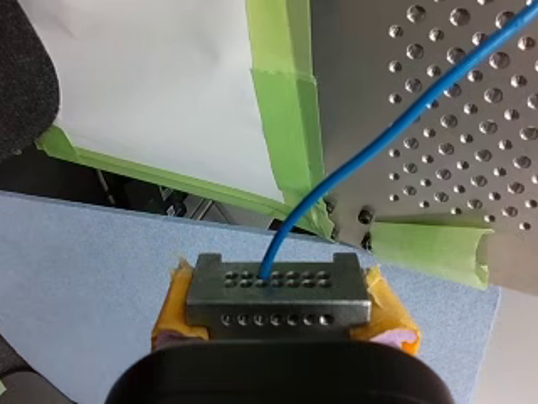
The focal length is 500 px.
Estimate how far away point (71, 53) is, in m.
0.418
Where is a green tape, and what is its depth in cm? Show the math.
Location: (429, 248)
Edge pixels: (372, 249), (476, 258)
Size in pixels = √((476 − 372)² + (258 − 249)²) = 104 px
Actual size ≈ 7.8 cm
Depth = focal length × actual size ÷ size in pixels = 500 × 7.8 ÷ 104 = 37.5 cm
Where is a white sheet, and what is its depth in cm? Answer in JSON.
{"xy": [150, 56], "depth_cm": 35.8}
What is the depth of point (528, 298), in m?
0.371
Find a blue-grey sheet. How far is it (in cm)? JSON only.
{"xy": [61, 265], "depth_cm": 55.8}
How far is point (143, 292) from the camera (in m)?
0.542
